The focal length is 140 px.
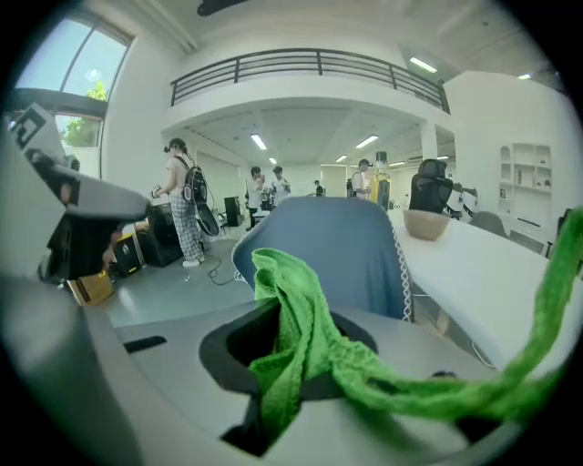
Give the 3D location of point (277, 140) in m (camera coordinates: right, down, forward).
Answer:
(-0.454, -2.923, 3.992)

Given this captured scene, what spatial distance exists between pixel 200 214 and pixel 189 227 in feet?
0.732

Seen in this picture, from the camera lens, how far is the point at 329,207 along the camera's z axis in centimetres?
25.6

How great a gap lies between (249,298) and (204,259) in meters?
1.103

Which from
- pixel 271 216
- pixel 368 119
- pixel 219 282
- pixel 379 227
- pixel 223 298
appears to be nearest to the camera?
pixel 379 227

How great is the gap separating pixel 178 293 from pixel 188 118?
2.812 m

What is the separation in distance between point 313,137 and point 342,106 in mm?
1966

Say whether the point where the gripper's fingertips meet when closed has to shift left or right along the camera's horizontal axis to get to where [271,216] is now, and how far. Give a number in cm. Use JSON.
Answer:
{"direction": "left", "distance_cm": 4.3}

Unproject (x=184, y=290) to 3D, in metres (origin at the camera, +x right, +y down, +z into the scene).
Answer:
(-1.031, 0.585, 1.063)

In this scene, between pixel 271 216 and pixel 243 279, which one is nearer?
pixel 271 216

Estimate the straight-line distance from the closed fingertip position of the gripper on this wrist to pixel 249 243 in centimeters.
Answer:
29.8

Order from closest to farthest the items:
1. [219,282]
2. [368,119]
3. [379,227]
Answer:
[379,227]
[219,282]
[368,119]

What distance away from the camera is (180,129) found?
2.204 m

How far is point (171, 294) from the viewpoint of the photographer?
989mm

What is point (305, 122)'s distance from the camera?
285.5 centimetres

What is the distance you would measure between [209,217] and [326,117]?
321.5 centimetres

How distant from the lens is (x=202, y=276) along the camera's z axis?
132.4 centimetres

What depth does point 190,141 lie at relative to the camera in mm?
2695

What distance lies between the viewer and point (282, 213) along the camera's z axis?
326mm

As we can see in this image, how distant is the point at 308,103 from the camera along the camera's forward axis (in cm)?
187.5

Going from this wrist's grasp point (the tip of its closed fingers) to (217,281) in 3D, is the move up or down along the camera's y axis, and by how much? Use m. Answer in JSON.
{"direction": "down", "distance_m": 0.467}

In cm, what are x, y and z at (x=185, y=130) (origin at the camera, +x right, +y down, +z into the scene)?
(-251.5, -237.2, 233.3)

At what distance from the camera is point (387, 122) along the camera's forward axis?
7.766ft

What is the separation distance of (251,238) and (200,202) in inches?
61.84

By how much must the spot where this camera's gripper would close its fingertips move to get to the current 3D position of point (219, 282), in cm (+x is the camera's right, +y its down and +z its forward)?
(-70.3, 46.9, 112.3)

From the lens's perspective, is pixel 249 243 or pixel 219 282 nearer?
pixel 249 243
